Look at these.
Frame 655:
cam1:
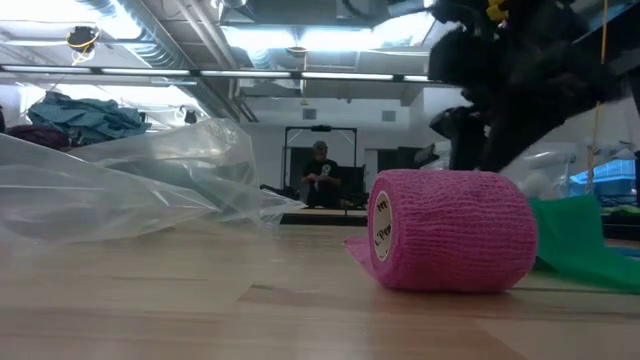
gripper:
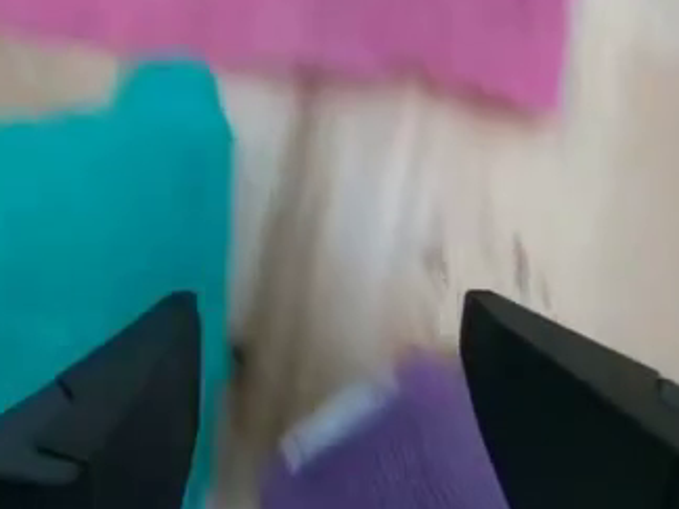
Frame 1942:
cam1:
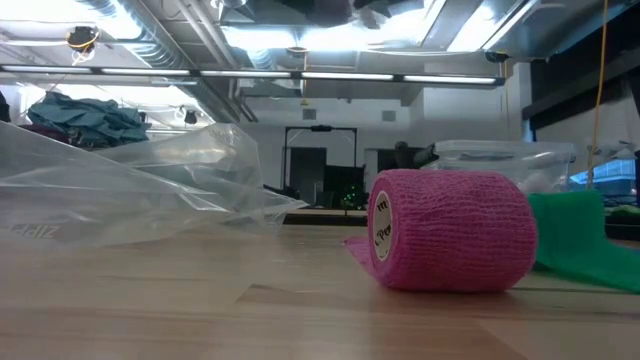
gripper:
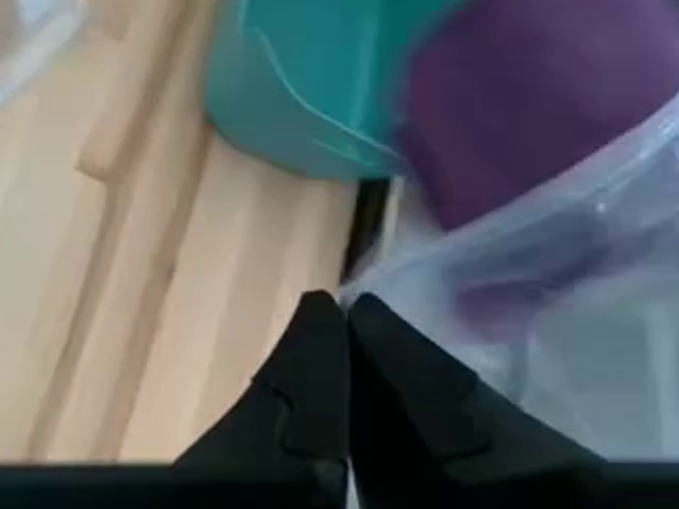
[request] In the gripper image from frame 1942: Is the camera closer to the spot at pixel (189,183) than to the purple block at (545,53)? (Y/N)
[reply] N
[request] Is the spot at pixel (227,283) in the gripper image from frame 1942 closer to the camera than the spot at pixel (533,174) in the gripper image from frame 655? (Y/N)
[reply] N
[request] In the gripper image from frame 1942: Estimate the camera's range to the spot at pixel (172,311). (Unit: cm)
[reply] 46.6 cm
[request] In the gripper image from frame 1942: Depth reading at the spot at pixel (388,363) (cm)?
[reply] 8.0 cm
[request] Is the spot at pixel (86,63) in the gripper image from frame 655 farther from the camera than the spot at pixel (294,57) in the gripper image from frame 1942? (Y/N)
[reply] N
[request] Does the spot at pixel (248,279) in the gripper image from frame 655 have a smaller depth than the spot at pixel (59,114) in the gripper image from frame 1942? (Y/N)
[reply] Y
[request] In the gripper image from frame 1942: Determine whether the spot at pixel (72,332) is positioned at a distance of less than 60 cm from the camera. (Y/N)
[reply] Y
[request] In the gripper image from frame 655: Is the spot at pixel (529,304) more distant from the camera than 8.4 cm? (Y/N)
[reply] Y
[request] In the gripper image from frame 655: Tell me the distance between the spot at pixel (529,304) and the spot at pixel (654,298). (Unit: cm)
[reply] 3.1 cm
